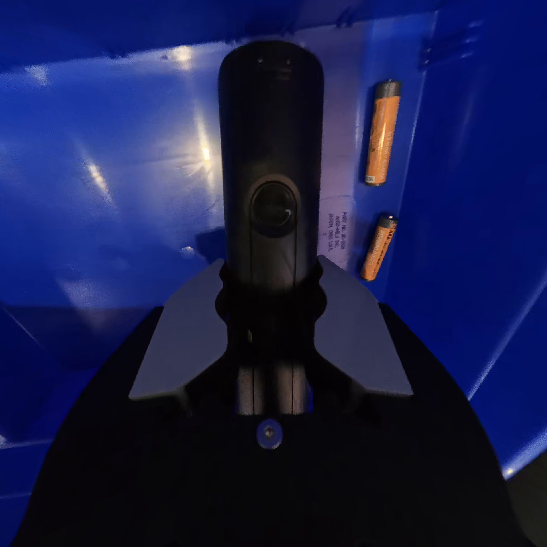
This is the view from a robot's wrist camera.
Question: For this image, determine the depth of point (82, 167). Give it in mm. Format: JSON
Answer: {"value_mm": 113}

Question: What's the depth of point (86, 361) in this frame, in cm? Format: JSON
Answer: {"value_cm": 18.4}

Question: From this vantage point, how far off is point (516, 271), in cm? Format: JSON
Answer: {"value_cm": 8.5}

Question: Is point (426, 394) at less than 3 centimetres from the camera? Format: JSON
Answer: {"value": false}

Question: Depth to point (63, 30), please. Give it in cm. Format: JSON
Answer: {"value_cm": 7.2}

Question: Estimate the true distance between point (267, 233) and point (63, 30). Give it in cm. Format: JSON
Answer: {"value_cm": 9.0}

